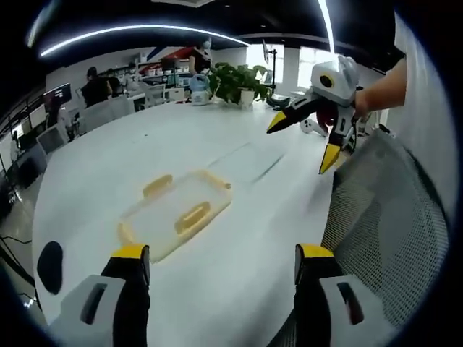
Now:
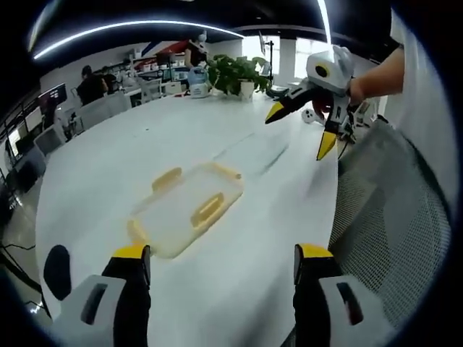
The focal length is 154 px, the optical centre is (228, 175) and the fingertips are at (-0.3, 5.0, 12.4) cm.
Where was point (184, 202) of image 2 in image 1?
[172, 209]
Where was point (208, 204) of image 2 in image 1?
[193, 213]
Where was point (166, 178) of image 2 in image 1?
[156, 184]
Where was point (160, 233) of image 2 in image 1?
[147, 237]
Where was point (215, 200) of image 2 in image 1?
[200, 209]
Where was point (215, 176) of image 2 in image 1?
[205, 185]
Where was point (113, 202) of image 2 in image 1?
[106, 205]
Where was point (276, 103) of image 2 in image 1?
[278, 113]
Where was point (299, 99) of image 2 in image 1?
[303, 110]
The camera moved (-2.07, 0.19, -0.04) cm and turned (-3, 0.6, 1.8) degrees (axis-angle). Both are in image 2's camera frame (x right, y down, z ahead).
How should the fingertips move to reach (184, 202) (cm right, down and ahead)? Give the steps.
Same point in image 1: (172, 209)
Lens distortion: too large to triangulate
Estimated depth ≈ 23.5 cm
Right of the camera ≈ -7.1 cm
Down from the camera ≈ 4.4 cm
Offset = (right, down, depth) - fingertips = (-7.1, 4.4, 23.5) - (-0.3, 5.0, 12.4) = (-6.8, -0.6, 11.1) cm
Is that point where the fingertips would close? no
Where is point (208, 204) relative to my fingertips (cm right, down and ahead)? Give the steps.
Same point in image 1: (193, 213)
Lens distortion: too large to triangulate
Estimated depth ≈ 19.3 cm
Right of the camera ≈ -2.5 cm
Down from the camera ≈ 3.8 cm
Offset = (right, down, depth) - fingertips = (-2.5, 3.8, 19.3) - (-0.3, 5.0, 12.4) = (-2.2, -1.2, 6.9) cm
Is that point where the fingertips would close? no
